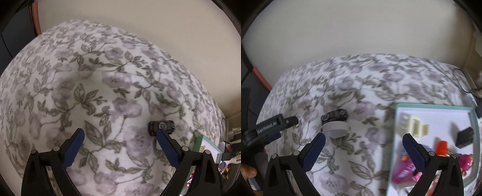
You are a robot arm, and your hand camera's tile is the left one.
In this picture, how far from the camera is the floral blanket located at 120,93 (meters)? Estimated at 0.214 m.
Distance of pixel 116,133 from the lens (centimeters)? That's 18.0 cm.
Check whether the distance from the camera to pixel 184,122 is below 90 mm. No
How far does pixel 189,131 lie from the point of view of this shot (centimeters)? I'd say 21.2 cm.
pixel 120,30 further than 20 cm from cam Yes
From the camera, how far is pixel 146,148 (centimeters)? Approximately 17.9 cm.
